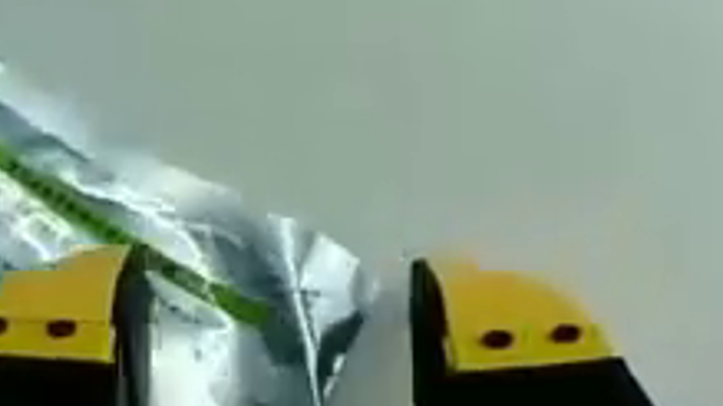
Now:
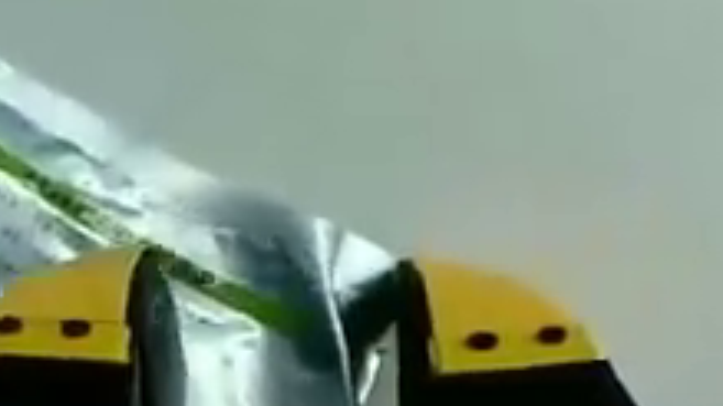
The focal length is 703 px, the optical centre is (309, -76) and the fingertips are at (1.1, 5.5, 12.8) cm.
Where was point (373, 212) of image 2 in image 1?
[342, 210]
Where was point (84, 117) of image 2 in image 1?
[69, 114]
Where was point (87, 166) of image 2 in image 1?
[72, 161]
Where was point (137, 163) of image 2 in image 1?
[120, 160]
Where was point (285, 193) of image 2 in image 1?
[258, 189]
